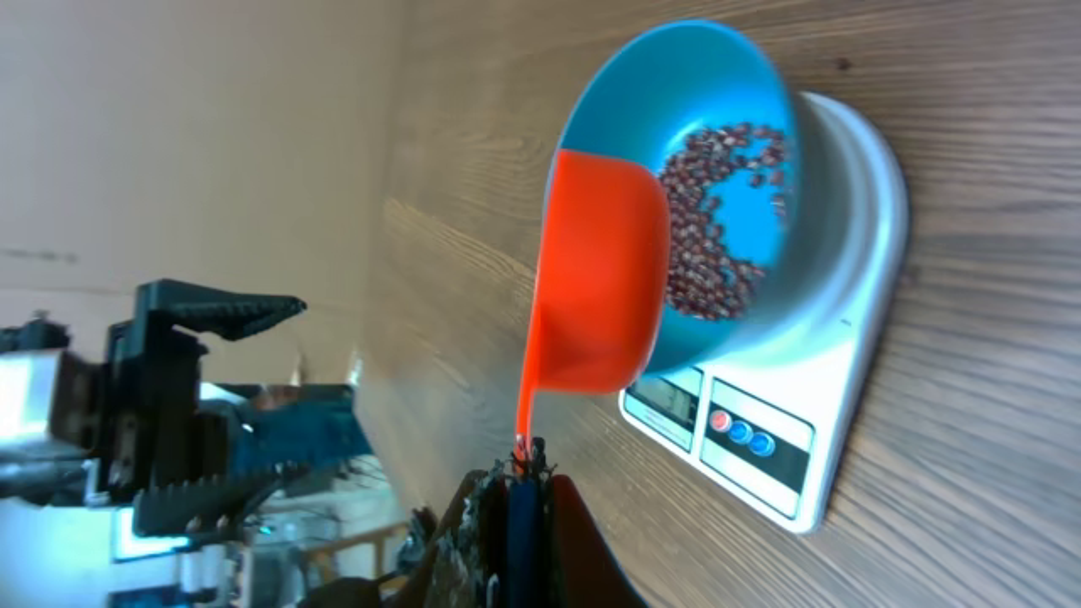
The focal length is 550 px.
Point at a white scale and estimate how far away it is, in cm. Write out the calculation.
Pixel: (749, 412)
Edges: (708, 477), (897, 166)
Size in pixels = sqrt((897 - 708)^2 + (477 - 166)^2) = 364 px
Actual size ≈ 19.3 cm
Depth = focal length * actual size / size in pixels = 550 * 19.3 / 364 = 29.2 cm
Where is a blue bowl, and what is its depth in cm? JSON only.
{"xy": [688, 78], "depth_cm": 28.4}
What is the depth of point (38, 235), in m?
0.714
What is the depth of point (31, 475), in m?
0.300
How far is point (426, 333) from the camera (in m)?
0.760
